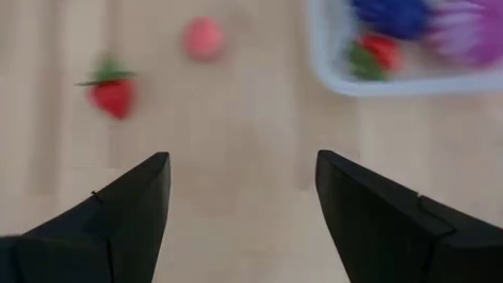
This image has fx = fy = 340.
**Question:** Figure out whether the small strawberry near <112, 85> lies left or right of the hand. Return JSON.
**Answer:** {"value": "left"}

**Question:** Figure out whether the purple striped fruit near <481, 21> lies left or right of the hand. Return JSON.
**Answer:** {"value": "right"}

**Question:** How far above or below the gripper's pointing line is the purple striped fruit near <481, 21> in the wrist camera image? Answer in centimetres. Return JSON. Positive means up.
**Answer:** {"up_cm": 3.0}

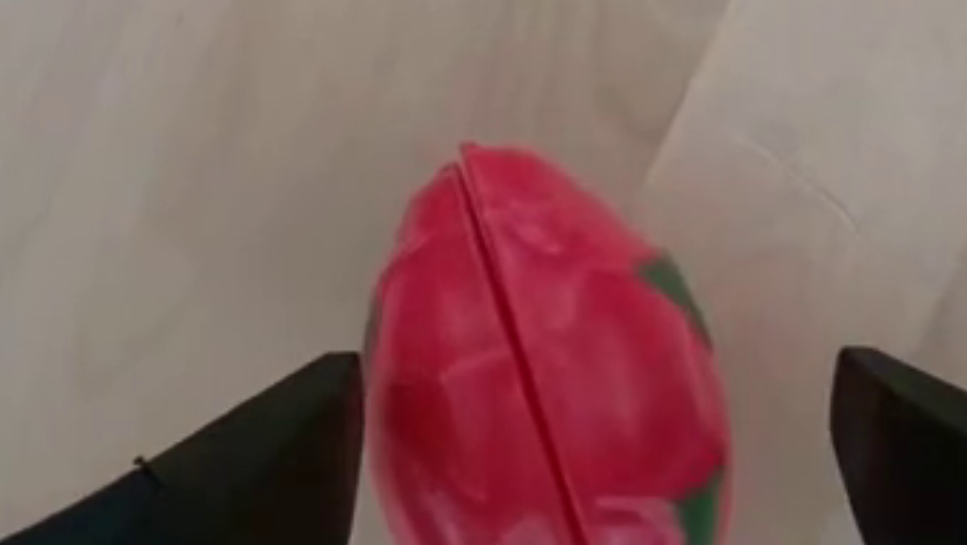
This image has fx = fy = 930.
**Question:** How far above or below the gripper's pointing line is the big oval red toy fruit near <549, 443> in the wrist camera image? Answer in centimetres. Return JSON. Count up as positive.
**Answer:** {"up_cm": -0.2}

